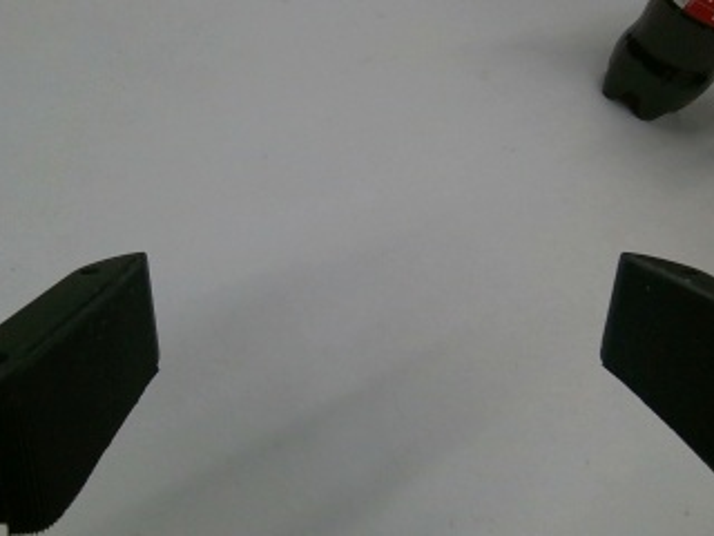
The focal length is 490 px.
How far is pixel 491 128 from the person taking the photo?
279 mm

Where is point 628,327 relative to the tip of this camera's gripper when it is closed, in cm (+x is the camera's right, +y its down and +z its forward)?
(4.4, 0.4, -2.2)

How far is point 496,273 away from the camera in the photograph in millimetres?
230

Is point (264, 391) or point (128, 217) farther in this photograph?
point (128, 217)

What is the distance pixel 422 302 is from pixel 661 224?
0.154 meters

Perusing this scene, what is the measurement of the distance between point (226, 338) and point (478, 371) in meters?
0.104

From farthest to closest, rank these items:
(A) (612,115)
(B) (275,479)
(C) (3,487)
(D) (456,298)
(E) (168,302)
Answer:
1. (A) (612,115)
2. (D) (456,298)
3. (E) (168,302)
4. (B) (275,479)
5. (C) (3,487)

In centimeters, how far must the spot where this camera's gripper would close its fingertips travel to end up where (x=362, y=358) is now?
8.8

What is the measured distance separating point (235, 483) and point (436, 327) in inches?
3.96

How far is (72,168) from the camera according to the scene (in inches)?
8.39

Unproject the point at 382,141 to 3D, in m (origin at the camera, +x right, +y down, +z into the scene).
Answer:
(0.013, -0.067, 0.258)

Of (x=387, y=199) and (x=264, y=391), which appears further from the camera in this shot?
(x=387, y=199)

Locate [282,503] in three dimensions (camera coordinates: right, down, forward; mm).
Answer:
(-26, 81, 165)

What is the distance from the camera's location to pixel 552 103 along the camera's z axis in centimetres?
30.1

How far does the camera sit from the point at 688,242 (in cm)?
26.5

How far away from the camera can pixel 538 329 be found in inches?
8.64

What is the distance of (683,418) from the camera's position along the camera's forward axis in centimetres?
8.1

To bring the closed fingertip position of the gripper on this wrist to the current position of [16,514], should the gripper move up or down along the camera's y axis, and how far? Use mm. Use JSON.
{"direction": "down", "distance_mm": 25}

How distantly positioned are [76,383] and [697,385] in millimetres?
97

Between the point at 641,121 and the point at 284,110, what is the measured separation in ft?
0.741

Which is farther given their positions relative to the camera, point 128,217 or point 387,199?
point 387,199

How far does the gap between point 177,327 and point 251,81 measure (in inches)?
5.70

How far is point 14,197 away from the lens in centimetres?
20.1

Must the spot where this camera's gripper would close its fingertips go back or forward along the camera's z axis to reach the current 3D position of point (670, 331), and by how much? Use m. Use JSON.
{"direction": "back", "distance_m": 0.031}

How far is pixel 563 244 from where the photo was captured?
247 millimetres

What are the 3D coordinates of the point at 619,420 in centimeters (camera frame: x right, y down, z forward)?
(11.1, 6.5, 20.5)

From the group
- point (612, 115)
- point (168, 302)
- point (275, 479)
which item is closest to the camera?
point (275, 479)
